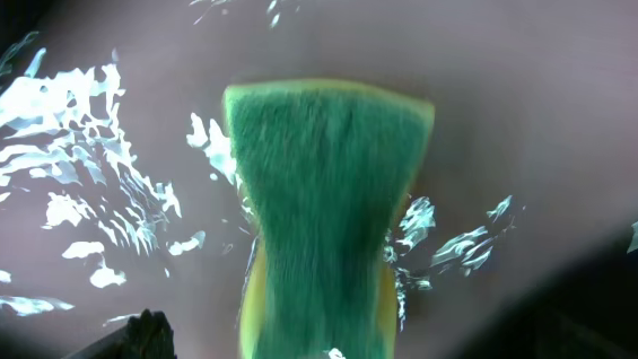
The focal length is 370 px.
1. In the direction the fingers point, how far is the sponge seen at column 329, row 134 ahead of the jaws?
1.6 cm
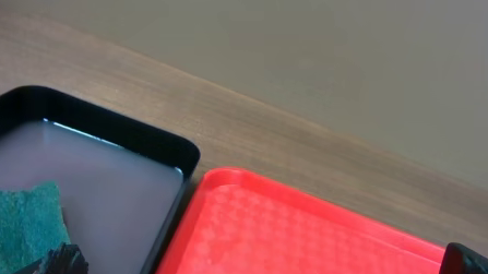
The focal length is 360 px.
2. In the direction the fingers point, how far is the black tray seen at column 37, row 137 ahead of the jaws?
23.1 cm
